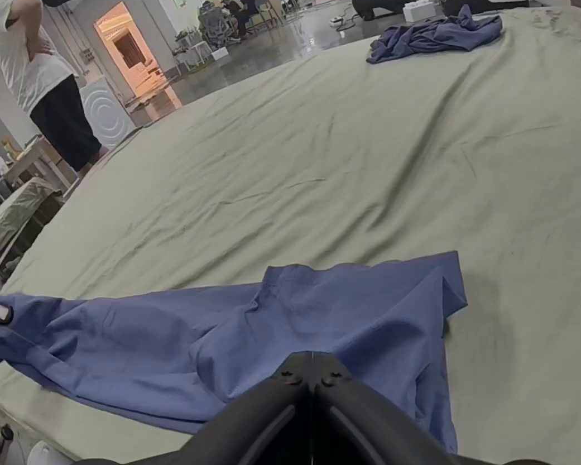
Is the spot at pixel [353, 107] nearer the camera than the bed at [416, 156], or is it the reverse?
The bed at [416, 156]
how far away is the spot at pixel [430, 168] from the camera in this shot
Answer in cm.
33.8 centimeters
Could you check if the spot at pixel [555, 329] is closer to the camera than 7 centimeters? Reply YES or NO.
NO
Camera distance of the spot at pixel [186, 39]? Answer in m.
5.685 meters
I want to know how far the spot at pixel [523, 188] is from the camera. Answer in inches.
10.3 inches
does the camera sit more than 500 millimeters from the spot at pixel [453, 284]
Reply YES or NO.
NO
